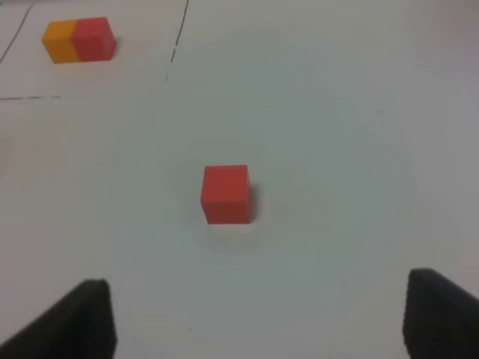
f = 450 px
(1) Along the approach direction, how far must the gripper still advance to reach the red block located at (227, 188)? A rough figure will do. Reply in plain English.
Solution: Estimated 27 cm.
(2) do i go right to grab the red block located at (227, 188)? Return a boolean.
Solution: False
